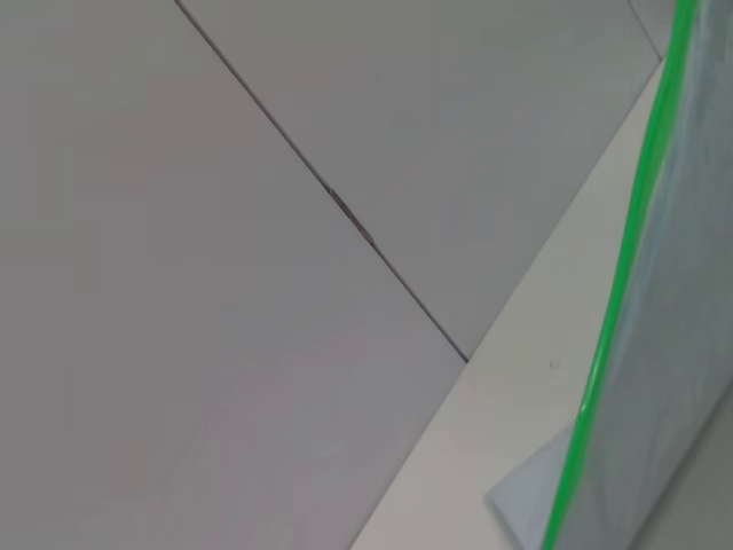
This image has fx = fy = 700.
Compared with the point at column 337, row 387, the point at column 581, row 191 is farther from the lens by 5.6 in.
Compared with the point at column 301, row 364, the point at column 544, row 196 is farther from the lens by 5.2 in.
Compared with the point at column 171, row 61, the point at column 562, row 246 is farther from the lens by 7.1 in.
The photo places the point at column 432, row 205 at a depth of 19.2 in.
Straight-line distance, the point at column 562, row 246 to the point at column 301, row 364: 9.9 in.
